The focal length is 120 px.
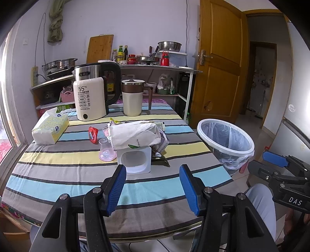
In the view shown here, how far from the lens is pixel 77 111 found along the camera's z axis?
403 mm

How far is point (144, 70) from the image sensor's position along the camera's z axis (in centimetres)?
131.1

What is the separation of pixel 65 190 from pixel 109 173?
10.3cm

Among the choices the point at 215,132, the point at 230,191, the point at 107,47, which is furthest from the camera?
the point at 107,47

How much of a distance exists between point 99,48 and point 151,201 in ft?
5.10

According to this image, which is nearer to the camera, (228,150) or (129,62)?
(228,150)

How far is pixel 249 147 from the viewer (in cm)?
33.9

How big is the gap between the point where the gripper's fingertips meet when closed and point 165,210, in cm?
9.2

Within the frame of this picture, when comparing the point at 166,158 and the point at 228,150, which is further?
the point at 228,150

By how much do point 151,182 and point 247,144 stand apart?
0.41 metres

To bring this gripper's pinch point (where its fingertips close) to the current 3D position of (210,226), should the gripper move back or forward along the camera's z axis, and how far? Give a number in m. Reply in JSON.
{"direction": "back", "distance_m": 0.086}

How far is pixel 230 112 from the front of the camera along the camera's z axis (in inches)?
55.46

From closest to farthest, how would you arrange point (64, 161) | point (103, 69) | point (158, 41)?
point (64, 161) < point (103, 69) < point (158, 41)

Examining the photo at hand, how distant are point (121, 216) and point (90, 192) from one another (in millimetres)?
115

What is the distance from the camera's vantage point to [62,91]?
2.871 feet

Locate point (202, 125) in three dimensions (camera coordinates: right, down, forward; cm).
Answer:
(19.7, -4.1, 45.5)

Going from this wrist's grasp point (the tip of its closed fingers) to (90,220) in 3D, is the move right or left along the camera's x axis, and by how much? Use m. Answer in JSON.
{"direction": "left", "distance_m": 0.035}

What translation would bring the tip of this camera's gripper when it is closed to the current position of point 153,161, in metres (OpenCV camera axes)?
(0.000, 0.023, 0.129)

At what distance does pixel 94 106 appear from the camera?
0.40m

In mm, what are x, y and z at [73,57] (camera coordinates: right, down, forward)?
(-1031, -1007, 1015)

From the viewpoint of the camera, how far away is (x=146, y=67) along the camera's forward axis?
3.161ft

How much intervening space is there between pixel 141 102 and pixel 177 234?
17.03 inches

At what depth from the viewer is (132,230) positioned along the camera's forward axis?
0.13 metres

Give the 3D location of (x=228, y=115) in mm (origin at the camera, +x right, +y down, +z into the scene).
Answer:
(1069, -281, 1441)

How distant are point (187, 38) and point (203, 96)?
0.83 meters

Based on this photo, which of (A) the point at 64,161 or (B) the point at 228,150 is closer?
(A) the point at 64,161

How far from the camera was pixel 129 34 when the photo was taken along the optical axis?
1.03 m
